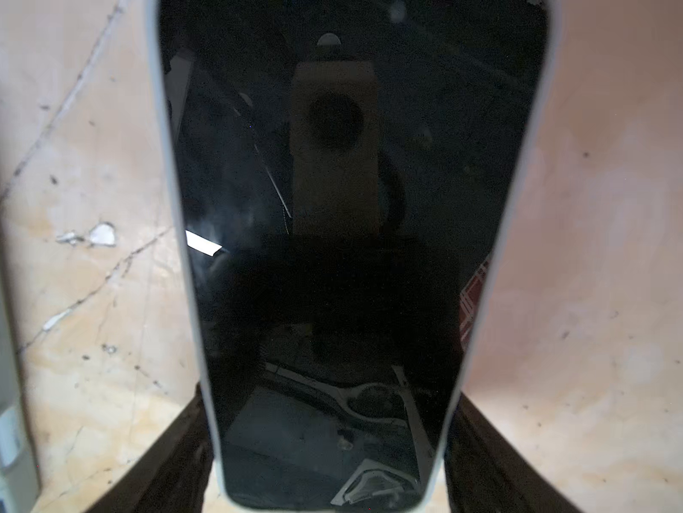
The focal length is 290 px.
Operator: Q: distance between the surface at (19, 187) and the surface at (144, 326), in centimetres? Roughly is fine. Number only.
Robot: 4
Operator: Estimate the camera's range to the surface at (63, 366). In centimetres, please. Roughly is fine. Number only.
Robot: 9
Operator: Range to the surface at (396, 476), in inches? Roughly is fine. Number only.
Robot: 4
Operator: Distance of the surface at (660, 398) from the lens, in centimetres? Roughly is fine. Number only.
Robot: 11
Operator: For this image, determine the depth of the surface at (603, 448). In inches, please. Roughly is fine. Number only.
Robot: 5
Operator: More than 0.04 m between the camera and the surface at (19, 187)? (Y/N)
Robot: Y
